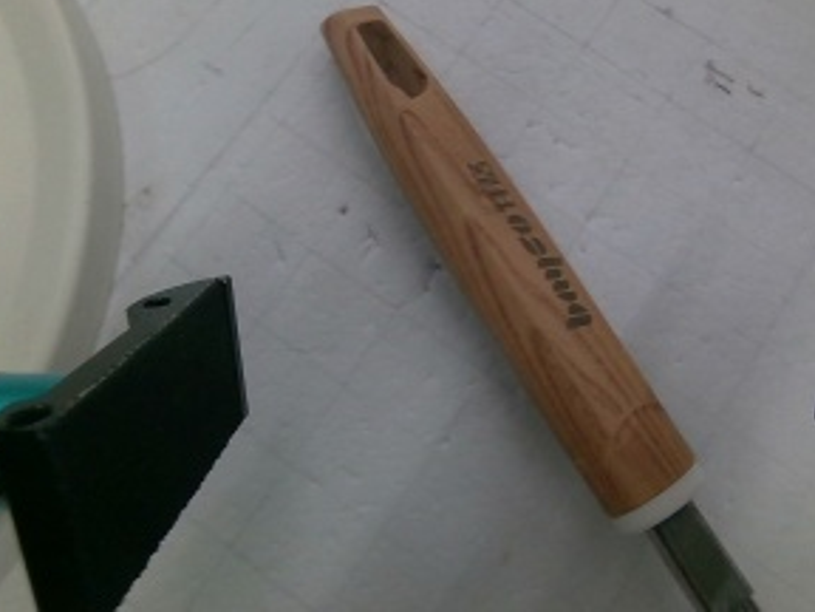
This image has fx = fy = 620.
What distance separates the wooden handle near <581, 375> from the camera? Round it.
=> ~4 inches.
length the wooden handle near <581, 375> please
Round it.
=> ~5 inches.
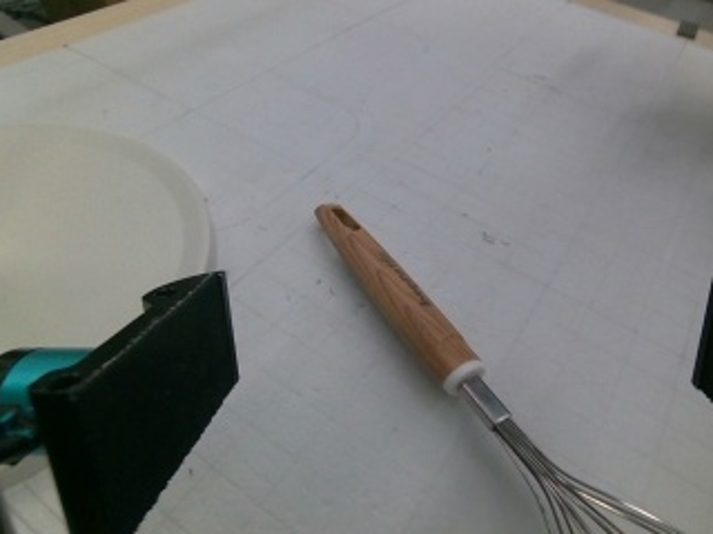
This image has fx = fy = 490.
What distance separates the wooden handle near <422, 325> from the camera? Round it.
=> ~8 inches.
